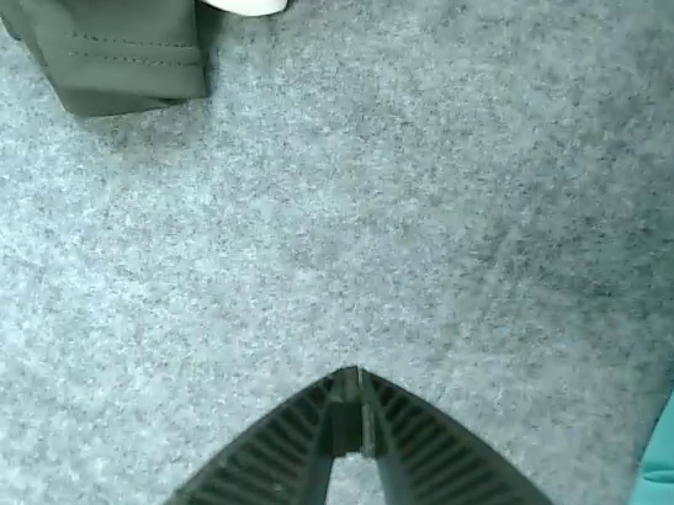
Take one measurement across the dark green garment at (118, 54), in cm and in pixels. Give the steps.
Physical size ~ 5.6 cm
Opposite edges: (32, 54), (202, 54)
Size in the image = 202 - 32 = 170 px
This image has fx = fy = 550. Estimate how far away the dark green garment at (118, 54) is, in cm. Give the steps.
Depth = focal length * physical size / size in the image = 550 * 5.6 / 170 = 18.1 cm
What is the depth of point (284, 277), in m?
0.215
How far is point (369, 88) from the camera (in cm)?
20.5
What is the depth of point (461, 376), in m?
0.214
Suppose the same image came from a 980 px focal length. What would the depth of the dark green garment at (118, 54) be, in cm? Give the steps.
Depth = focal length * physical size / size in the image = 980 * 5.6 / 170 = 32.3 cm
